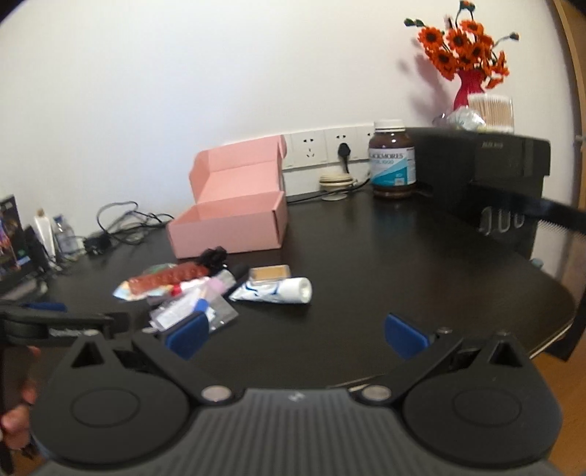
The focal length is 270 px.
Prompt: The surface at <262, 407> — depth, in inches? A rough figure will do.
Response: 2 in

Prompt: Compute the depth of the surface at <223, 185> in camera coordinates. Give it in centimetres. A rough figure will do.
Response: 49 cm

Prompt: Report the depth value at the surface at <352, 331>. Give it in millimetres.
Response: 213 mm

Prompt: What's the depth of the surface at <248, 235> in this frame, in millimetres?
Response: 380 mm

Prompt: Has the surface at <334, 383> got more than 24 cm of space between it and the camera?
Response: no

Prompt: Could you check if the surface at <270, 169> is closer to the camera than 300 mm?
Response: no

